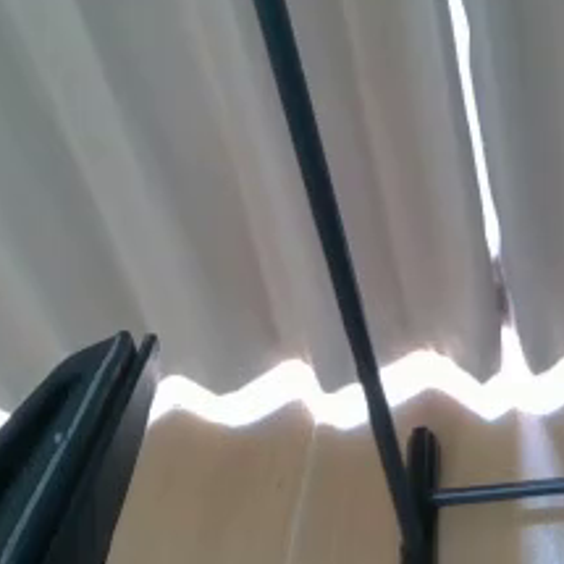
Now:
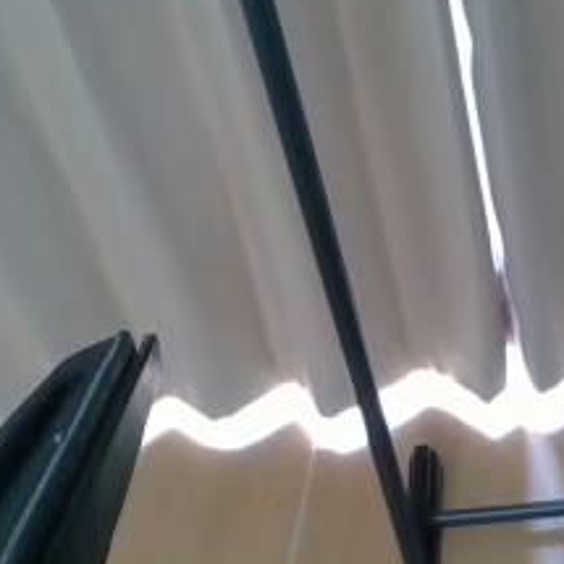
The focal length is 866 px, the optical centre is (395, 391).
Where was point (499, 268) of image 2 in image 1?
[495, 254]
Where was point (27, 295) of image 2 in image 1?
[36, 279]
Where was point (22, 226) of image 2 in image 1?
[32, 212]
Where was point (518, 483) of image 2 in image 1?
[513, 463]
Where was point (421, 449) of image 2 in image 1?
[419, 431]
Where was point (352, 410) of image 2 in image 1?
[354, 386]
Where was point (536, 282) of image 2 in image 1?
[531, 268]
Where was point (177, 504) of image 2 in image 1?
[182, 480]
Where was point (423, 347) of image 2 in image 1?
[423, 328]
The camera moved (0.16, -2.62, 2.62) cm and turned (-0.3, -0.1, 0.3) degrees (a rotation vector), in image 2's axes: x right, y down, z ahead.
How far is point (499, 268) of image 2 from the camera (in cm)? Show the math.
Same point in image 1: (495, 254)
Lens distortion: small
With the camera's turn undone = (495, 254) rotated by (0.3, 0.1, -0.3) degrees = (496, 249)
Parallax in y = 249 - 268 = -19 px
Pixels from centre = 249 - 391 = -142 px
Depth = (focal length * move down - pixels from centre * move ahead) / parallax = (866 * (-2.62) - (-142) * 2.62) / (-19) = (-2268.92 - (-372.04)) / (-19) = -1896.88 / (-19) = 99.8 cm
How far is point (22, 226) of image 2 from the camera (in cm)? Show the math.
Same point in image 1: (32, 212)
Lens distortion: small
With the camera's turn undone = (32, 212) rotated by (0.3, 0.1, -0.3) degrees = (32, 209)
Parallax in y = 209 - 226 = -17 px
Pixels from centre = 209 - 391 = -182 px
Depth = (focal length * move down - pixels from centre * move ahead) / parallax = (866 * (-2.62) - (-182) * 2.62) / (-17) = (-2268.92 - (-476.84)) / (-17) = -1792.08 / (-17) = 105.4 cm
